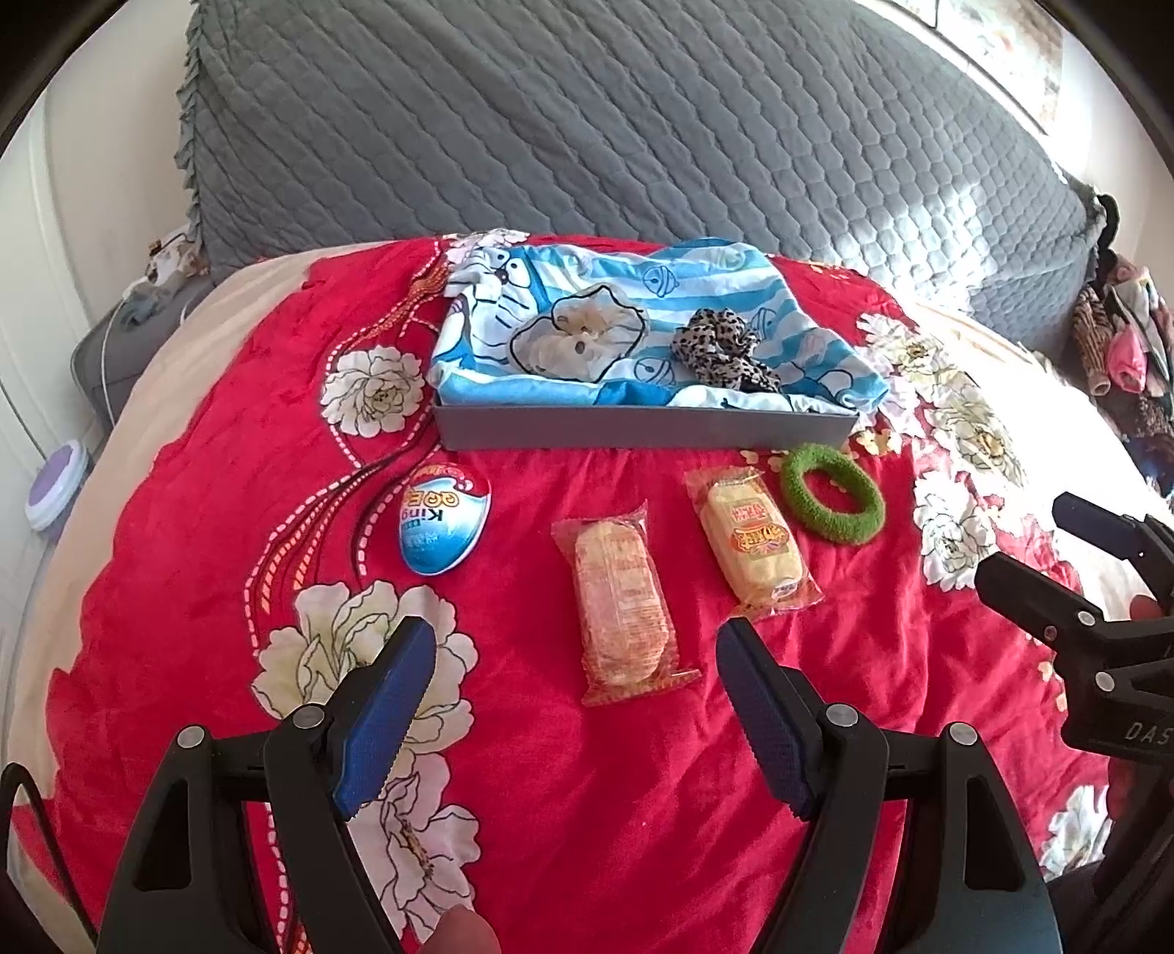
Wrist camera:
The red flowered blanket near (629, 826) lies at a distance from the blue egg-shaped toy near (446, 498) of about 7 inches.
The blue egg-shaped toy is approximately 2 inches in width.
Measured from the camera, the farther of the blue egg-shaped toy and the red flowered blanket is the blue egg-shaped toy.
